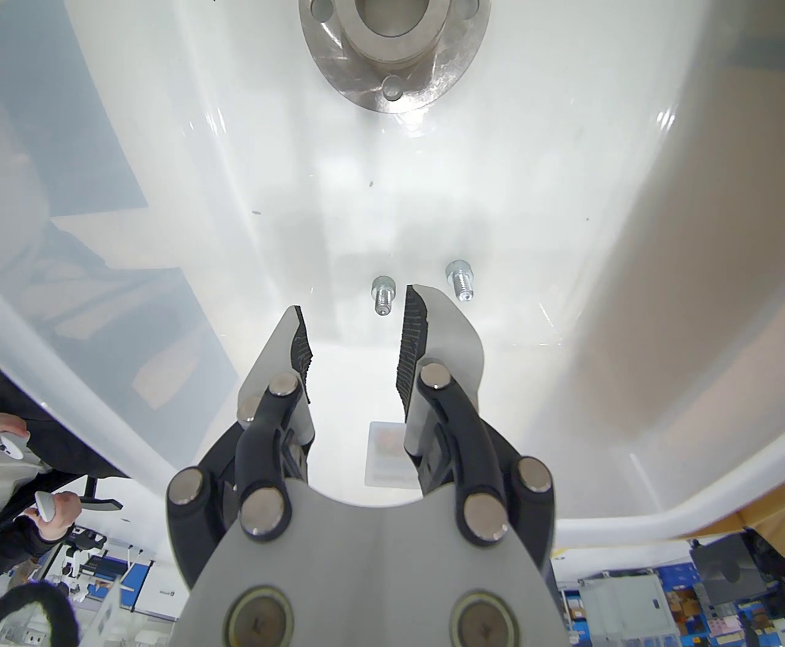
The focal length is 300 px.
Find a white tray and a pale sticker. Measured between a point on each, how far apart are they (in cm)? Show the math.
White tray: pixel (612, 244), depth ≈ 12.8 cm
Pale sticker: pixel (388, 452), depth ≈ 13.5 cm
Gap across the image ≈ 14.1 cm
Depth gap = 13.5 - 12.8 = 0.7 cm
Total distance = sqrt(gap across the image^2 + depth gap^2) = sqrt(14.1^2 + 0.7^2) = 14.1 cm
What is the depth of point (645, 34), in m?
0.081
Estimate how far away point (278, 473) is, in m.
0.063
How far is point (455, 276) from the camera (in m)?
0.139
